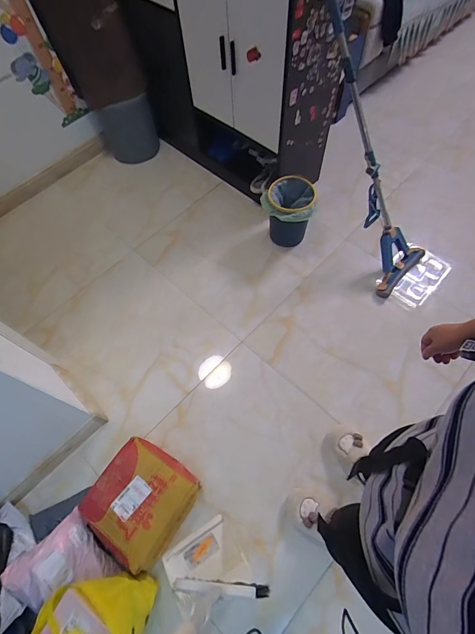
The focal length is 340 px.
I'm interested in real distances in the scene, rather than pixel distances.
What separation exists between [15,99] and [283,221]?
57.83 inches

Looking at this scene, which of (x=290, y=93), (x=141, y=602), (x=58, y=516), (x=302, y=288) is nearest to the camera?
(x=141, y=602)

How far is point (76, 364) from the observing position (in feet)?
4.851

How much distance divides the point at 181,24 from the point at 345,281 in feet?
4.250

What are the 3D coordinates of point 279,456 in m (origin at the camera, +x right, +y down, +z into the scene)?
(0.165, 0.546, 1.290)

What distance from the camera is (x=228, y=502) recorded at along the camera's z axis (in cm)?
120.9

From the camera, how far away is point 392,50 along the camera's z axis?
211.7 cm

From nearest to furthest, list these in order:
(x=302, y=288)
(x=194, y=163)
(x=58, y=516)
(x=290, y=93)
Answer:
(x=58, y=516) < (x=290, y=93) < (x=302, y=288) < (x=194, y=163)

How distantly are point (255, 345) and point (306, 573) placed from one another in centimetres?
86.8

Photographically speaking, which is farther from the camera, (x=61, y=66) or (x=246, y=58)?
(x=61, y=66)

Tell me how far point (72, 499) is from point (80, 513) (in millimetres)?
118

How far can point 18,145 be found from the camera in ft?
6.161

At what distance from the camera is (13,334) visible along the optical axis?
1239mm

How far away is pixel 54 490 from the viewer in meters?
1.238

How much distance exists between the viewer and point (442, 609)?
22.3cm

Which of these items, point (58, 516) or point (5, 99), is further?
point (5, 99)

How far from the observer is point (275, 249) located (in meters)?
1.798

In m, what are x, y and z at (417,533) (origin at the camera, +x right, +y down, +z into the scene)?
(0.147, 0.177, 0.267)

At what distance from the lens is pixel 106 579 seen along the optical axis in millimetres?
1026

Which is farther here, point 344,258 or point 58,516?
point 344,258

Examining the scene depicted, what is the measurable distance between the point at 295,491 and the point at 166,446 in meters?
0.517

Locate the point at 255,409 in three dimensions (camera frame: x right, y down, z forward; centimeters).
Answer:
(7.7, 39.4, 140.1)

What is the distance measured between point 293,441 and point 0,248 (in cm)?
175.5
